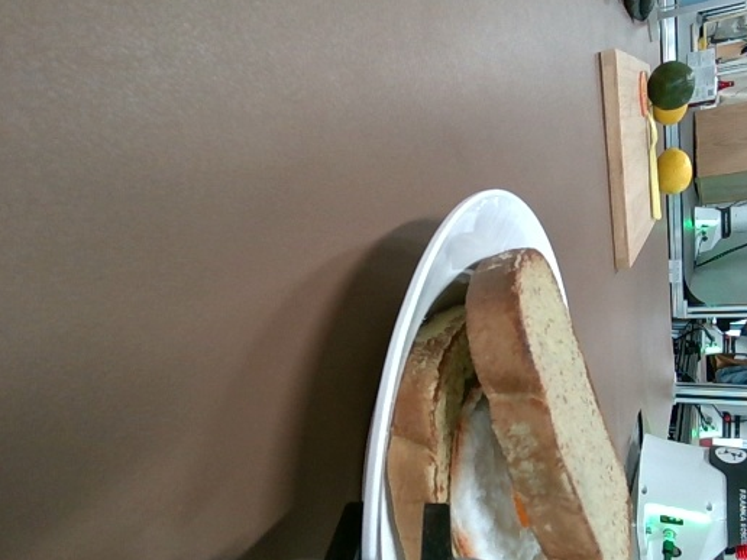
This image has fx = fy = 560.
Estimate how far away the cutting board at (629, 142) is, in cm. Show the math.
Real size ≈ 23.5 cm
Endpoints: (623, 53), (638, 255)
Size in the image = √((638 - 623)² + (255 - 53)²) = 203 px
Depth = focal length × real size / size in the image = 560 × 23.5 / 203 = 64.8 cm
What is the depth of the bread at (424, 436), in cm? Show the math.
Real size ≈ 8.3 cm
Endpoints: (401, 546), (452, 308)
Size in the image = √((452 - 401)² + (546 - 308)²) = 243 px
Depth = focal length × real size / size in the image = 560 × 8.3 / 243 = 19.1 cm
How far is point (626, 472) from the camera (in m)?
0.715
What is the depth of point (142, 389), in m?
0.117
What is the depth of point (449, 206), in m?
0.252
